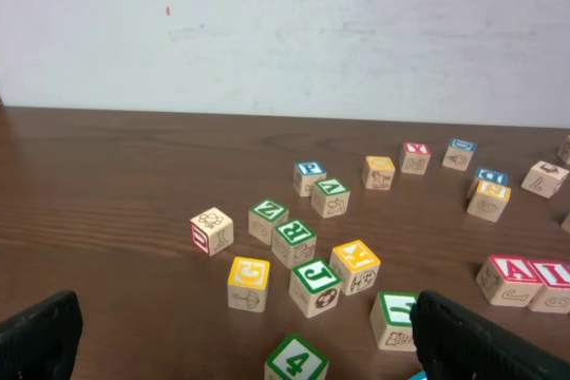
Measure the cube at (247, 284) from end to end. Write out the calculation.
Real span ≈ 4.0 cm
Opposite edges: (244, 309), (251, 259)
Apparent span = √((251 − 244)² + (309 − 259)²) = 50 px
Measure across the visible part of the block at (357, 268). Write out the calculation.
Real span ≈ 4.1 cm
Opposite edges: (346, 244), (366, 288)
Apparent span = √((366 − 346)² + (288 − 244)²) = 48 px
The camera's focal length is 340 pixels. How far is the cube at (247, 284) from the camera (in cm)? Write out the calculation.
Depth = focal length × real span ÷ apparent span = 340 × 4.0 ÷ 50 = 27.2 cm
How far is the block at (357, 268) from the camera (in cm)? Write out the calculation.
Depth = focal length × real span ÷ apparent span = 340 × 4.1 ÷ 48 = 29.0 cm
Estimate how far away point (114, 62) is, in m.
0.574
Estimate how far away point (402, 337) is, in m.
0.241
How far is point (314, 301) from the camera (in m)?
0.263
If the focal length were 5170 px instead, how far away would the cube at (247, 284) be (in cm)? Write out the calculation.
Depth = focal length × real span ÷ apparent span = 5170 × 4.0 ÷ 50 = 413.6 cm
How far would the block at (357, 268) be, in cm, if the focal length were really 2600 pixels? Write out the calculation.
Depth = focal length × real span ÷ apparent span = 2600 × 4.1 ÷ 48 = 222.1 cm
